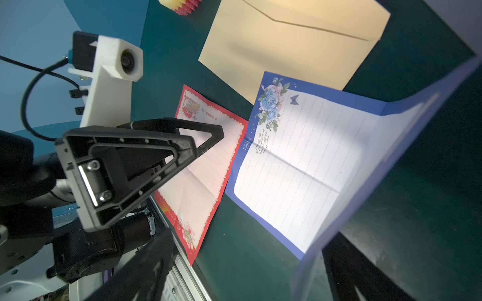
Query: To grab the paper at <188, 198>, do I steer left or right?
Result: Left
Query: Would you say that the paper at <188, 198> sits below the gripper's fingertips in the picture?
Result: No
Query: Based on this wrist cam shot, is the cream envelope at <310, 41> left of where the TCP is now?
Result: No
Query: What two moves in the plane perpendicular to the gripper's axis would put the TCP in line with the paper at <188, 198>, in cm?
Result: 9.6 cm left, then 13.0 cm down
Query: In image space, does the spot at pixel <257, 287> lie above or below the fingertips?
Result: Below
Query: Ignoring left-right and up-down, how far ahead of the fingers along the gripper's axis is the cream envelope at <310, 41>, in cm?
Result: 13.9 cm
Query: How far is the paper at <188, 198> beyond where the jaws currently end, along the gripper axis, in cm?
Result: 16.4 cm
